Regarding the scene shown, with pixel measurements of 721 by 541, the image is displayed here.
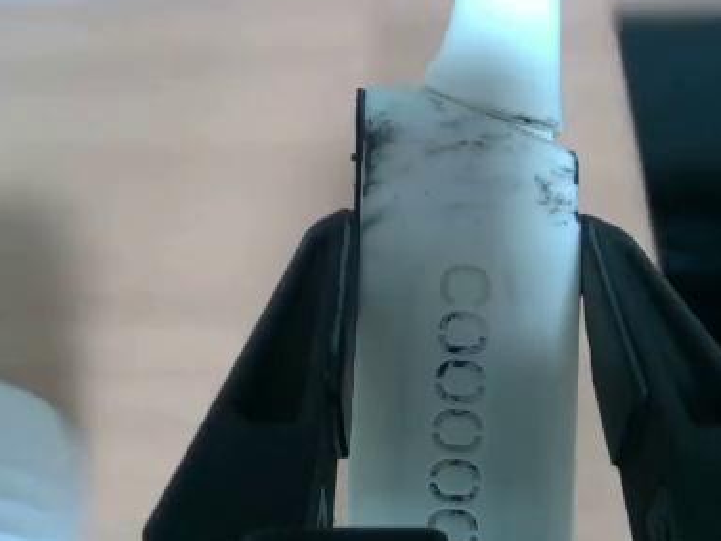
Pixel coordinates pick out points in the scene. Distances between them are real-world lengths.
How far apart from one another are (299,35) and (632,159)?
307 mm

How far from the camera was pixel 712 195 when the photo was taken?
41.5cm

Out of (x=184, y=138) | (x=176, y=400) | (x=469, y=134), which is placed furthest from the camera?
(x=184, y=138)

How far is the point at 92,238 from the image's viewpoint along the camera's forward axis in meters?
0.499

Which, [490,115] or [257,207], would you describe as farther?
[257,207]

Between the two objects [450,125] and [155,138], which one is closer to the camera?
[450,125]

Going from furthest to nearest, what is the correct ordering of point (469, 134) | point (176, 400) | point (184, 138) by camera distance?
point (184, 138) → point (176, 400) → point (469, 134)

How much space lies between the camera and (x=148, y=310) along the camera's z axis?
45.4 cm

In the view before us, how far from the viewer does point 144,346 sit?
17.23 inches

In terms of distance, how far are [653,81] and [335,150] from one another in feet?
0.857

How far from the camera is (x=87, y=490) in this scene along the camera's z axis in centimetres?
39.0

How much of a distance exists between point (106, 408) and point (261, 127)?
9.88 inches

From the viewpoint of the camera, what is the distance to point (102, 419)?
1.359ft

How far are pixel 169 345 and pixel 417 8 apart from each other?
35.0cm

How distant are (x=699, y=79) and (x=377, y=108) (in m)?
0.439

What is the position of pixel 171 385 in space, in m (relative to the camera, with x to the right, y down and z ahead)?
(-0.122, 0.074, 0.419)

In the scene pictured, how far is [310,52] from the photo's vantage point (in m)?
0.550

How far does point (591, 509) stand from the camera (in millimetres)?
329

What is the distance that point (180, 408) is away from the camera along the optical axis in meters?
0.409

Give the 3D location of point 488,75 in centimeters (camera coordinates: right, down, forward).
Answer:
(2.8, -4.2, 13.2)

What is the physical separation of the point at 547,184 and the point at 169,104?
49.8 centimetres

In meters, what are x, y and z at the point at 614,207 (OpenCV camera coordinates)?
(0.182, -0.045, 0.429)

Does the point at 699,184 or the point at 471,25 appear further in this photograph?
the point at 699,184
